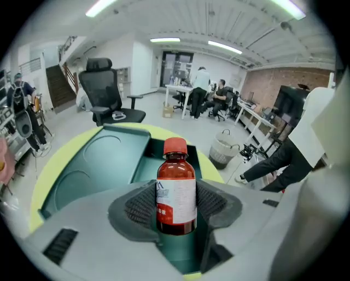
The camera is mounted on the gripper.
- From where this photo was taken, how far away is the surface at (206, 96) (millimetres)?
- 2819 mm
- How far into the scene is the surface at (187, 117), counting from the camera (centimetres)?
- 223.8 cm
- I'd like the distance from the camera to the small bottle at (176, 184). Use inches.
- 3.0 in
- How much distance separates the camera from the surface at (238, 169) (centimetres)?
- 109.3 cm
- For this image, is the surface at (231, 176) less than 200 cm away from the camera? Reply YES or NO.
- YES
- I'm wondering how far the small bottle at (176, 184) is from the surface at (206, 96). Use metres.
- 3.421 m
